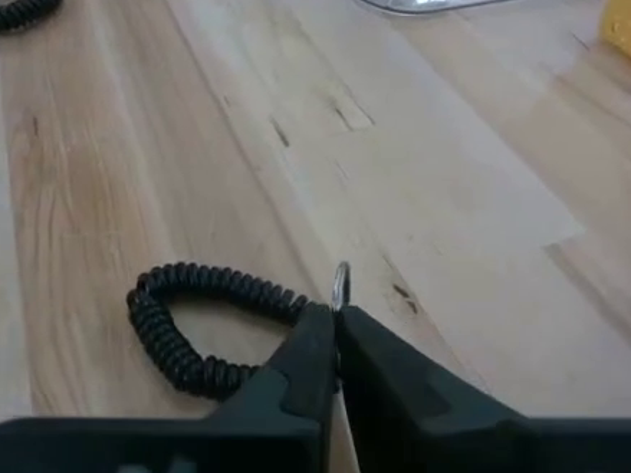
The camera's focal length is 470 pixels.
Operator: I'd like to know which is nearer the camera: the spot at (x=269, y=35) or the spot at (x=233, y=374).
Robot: The spot at (x=233, y=374) is the nearer one.
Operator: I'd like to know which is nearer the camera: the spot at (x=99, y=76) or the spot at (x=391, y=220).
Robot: The spot at (x=391, y=220) is the nearer one.
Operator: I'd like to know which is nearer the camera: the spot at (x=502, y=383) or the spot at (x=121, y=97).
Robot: The spot at (x=502, y=383) is the nearer one.
